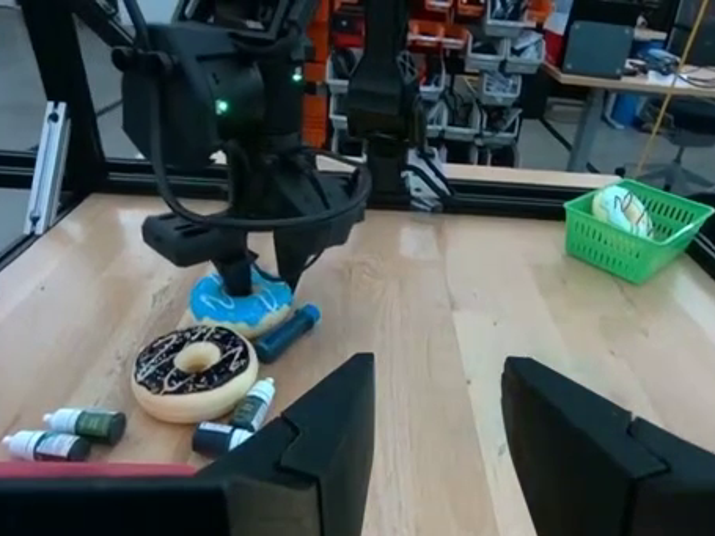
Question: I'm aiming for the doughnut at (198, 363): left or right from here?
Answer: Left!

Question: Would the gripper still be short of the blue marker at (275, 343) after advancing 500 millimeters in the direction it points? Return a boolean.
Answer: False

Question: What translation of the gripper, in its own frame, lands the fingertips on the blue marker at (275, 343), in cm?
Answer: Using the gripper's own axes, the move from the fingertips to the blue marker at (275, 343) is 9.6 centimeters to the left, 12.1 centimeters down and 25.0 centimeters forward.

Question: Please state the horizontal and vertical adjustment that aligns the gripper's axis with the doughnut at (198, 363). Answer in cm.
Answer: The sideways and vertical offset from the gripper's axis to the doughnut at (198, 363) is 14.0 centimeters to the left and 11.7 centimeters down.

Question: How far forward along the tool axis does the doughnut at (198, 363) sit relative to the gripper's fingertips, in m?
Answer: That'd be 0.210 meters.

